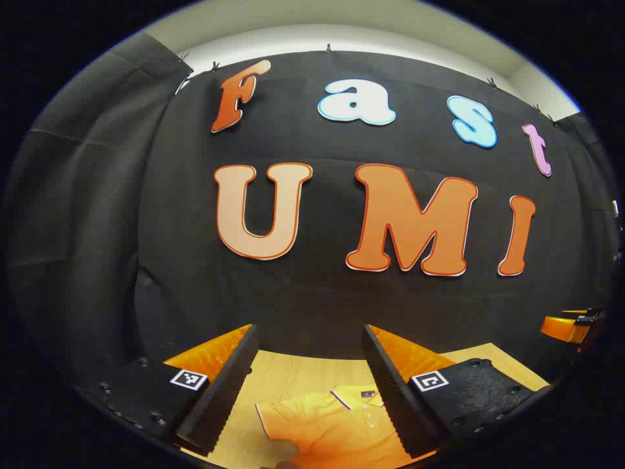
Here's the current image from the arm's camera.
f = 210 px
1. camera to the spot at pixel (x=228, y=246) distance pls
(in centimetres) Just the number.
64.2
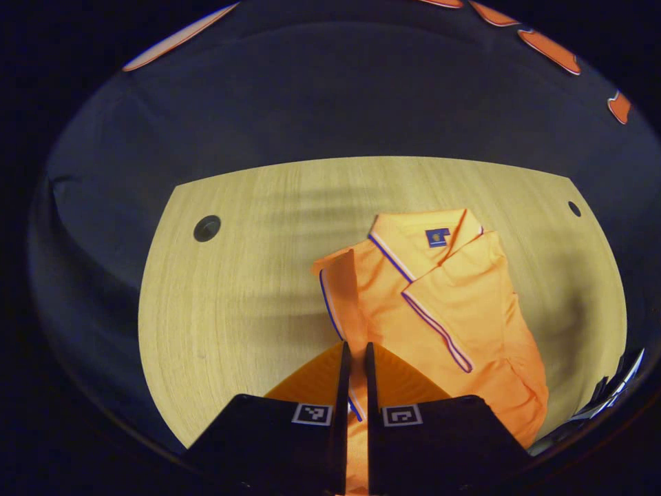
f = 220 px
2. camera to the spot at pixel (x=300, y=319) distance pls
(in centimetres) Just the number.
26.8
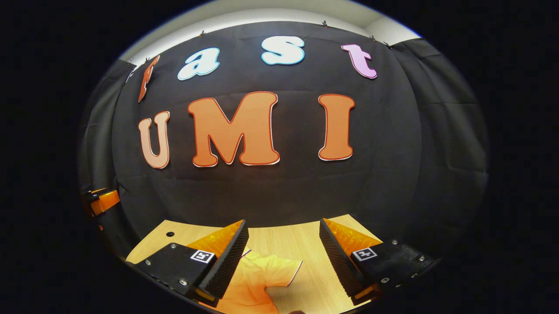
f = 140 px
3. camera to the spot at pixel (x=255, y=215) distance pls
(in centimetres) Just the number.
63.1
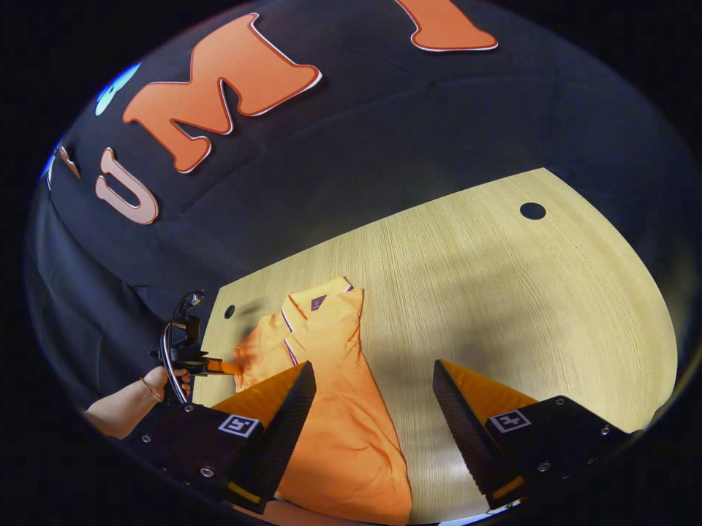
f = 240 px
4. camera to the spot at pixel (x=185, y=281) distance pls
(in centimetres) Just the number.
71.7
